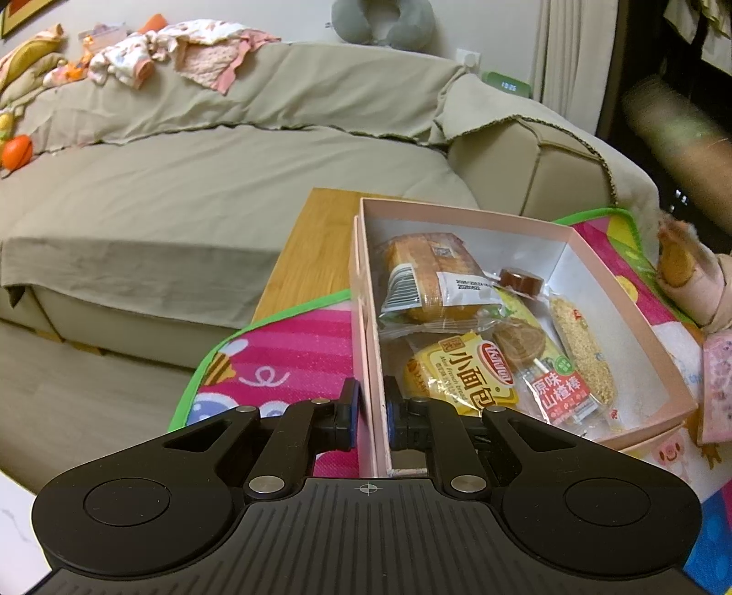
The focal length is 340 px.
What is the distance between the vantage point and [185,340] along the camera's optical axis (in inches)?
24.35

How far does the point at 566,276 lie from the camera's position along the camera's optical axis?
267 millimetres

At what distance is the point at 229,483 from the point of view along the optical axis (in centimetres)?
6.4

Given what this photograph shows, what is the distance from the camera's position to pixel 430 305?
17.8 cm

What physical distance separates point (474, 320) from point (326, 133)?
2.615ft

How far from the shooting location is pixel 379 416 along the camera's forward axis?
4.42 inches

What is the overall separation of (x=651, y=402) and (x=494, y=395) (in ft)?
0.389

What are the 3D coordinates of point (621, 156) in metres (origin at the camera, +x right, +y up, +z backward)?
(0.425, 0.245, -0.425)

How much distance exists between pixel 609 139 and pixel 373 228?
0.794 m

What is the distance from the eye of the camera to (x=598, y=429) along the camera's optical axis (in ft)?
0.548

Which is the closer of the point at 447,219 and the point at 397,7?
the point at 447,219

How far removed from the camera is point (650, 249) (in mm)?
447

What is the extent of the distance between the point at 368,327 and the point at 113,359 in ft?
2.936

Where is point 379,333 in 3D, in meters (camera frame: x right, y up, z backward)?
(0.006, -0.017, -0.185)

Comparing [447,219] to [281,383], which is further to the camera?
[447,219]

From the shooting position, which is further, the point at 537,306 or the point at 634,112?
the point at 634,112

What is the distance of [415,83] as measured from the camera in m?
0.826
